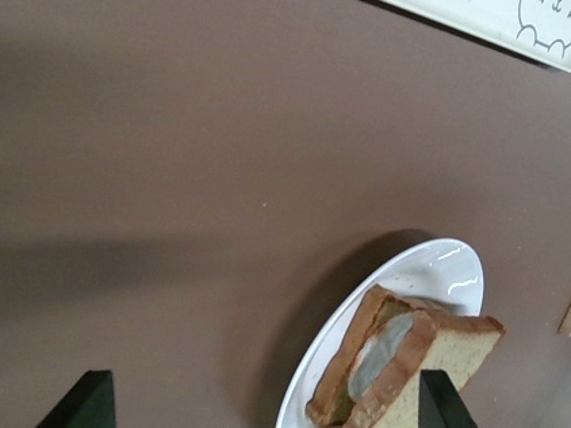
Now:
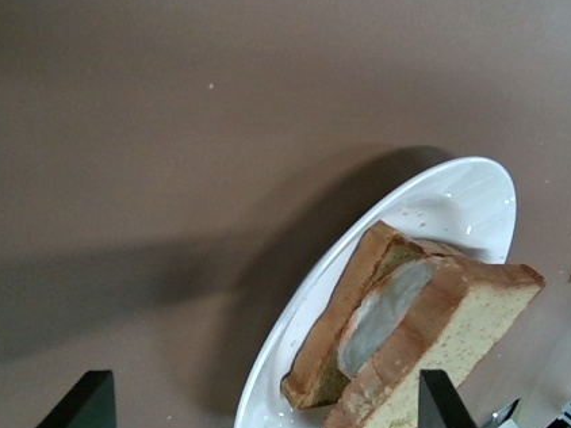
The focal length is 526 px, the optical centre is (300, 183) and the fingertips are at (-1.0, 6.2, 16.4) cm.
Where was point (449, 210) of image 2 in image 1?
[431, 275]
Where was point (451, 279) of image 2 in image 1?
[424, 326]
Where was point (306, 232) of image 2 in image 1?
[323, 293]
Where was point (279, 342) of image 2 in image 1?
[305, 374]
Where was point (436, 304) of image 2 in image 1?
[415, 344]
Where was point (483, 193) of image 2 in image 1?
[455, 262]
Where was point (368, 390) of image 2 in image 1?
[369, 408]
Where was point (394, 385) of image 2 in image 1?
[388, 404]
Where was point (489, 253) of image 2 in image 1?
[465, 308]
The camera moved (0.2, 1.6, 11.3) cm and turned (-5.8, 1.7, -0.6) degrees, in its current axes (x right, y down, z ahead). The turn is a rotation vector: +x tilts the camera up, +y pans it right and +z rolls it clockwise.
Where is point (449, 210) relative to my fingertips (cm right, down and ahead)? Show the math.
Same point in image 1: (431, 275)
Lens distortion: small
Without the rotation = (431, 275) rotated by (5.8, -1.7, 0.6) degrees = (412, 222)
Parallax in x = 412 - 449 = -37 px
Pixels from centre = 412 - 300 = 112 px
Depth = (focal length · move right - pixels from centre · move ahead) / parallax = (526 · 0.2 - 112 · 11.3) / (-37) = (105.2 - 1265.6) / (-37) = -1160.4 / (-37) = 31.4 cm
Right of the camera = (x - centre x) · depth / focal length = (449 - 300) · 31.4 / 526 = 8.9 cm
Down from the camera = (y - centre y) · depth / focal length = (210 - 183) · 31.4 / 526 = 1.6 cm
From the fingertips = (right, down, depth) - fingertips = (8.9, 1.6, 31.4) - (-1.0, 6.2, 16.4) = (9.9, -4.6, 15.0) cm
Between the fingers? no
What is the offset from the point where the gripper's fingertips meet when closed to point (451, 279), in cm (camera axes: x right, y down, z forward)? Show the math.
Same point in image 1: (424, 326)
Lens distortion: small
Without the rotation = (424, 326) rotated by (5.8, -1.7, 0.6) degrees = (404, 271)
Parallax in x = 404 - 451 = -47 px
Pixels from centre = 404 - 300 = 104 px
Depth = (focal length · move right - pixels from centre · move ahead) / parallax = (526 · 0.2 - 104 · 11.3) / (-47) = (105.2 - 1175.2) / (-47) = -1070 / (-47) = 22.8 cm
Right of the camera = (x - centre x) · depth / focal length = (451 - 300) · 22.8 / 526 = 6.5 cm
Down from the camera = (y - centre y) · depth / focal length = (279 - 183) · 22.8 / 526 = 4.2 cm
From the fingertips = (right, down, depth) - fingertips = (6.5, 4.2, 22.8) - (-1.0, 6.2, 16.4) = (7.5, -2.0, 6.4) cm
Between the fingers? no
